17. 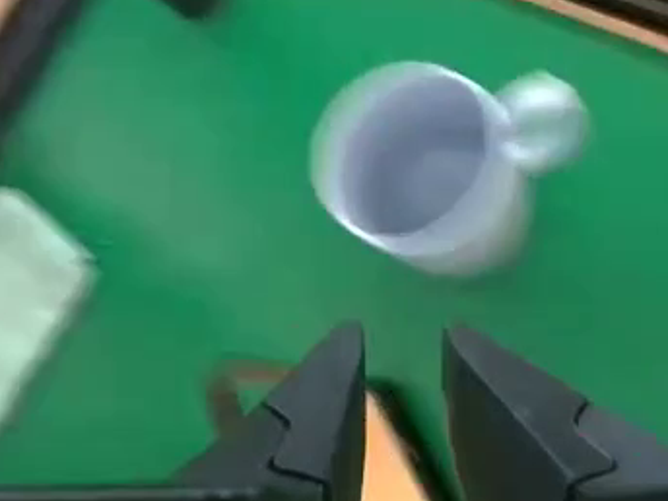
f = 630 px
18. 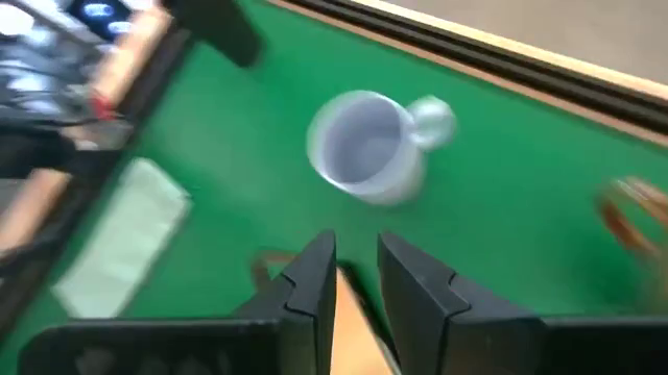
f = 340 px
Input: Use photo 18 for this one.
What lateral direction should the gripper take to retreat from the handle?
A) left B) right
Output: A
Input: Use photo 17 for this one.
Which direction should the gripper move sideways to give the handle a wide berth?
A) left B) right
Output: A
